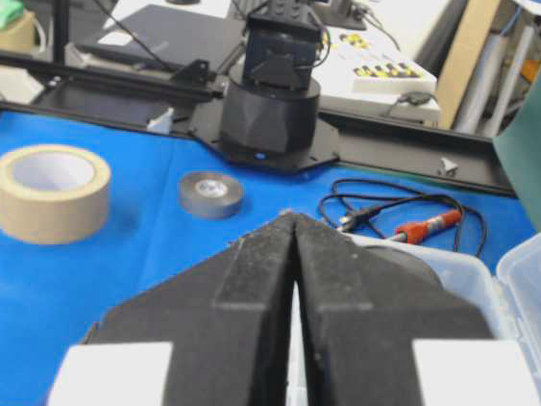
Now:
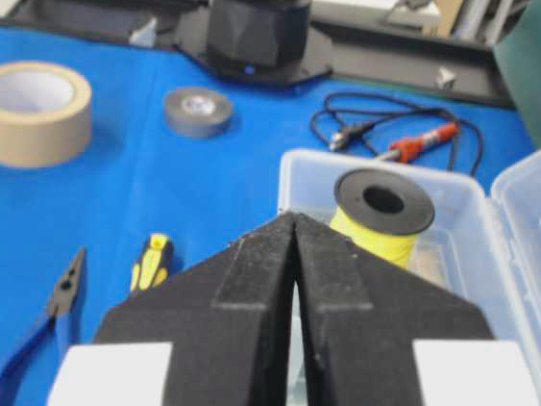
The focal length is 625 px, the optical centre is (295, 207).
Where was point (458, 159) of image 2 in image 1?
[463, 243]
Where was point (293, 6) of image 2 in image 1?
[303, 97]
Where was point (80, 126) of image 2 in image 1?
[97, 205]
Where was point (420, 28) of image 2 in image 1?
[421, 122]
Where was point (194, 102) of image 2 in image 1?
[207, 185]
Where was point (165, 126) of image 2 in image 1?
[179, 207]
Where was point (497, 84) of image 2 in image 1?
[497, 174]
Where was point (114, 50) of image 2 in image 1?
[132, 136]
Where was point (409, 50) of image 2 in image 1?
[412, 141]
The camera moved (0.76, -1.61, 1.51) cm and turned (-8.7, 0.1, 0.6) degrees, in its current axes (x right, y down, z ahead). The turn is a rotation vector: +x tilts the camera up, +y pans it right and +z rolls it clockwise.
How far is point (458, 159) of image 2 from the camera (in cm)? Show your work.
In image 1: (463, 243)
Lens distortion: small
With the camera's turn undone = (463, 243) rotated by (8.7, -0.1, -0.6) degrees = (462, 146)
Disparity in y = 146 − 159 = -13 px
Pixels from centre = 146 − 207 = -61 px
Depth = (focal length × move down − pixels from centre × move ahead) ÷ disparity = (625 × (-1.61) − (-61) × 1.51) ÷ (-13) = (-1006.25 − (-92.11)) ÷ (-13) = -914.14 ÷ (-13) = 70.3 cm
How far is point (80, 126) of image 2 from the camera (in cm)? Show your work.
In image 1: (97, 205)
Lens distortion: small
With the camera's turn undone = (97, 205) rotated by (8.7, -0.1, -0.6) degrees = (93, 111)
Disparity in y = 111 − 126 = -15 px
Pixels from centre = 111 − 207 = -96 px
Depth = (focal length × move down − pixels from centre × move ahead) ÷ disparity = (625 × (-1.61) − (-96) × 1.51) ÷ (-15) = (-1006.25 − (-144.96)) ÷ (-15) = -861.29 ÷ (-15) = 57.4 cm
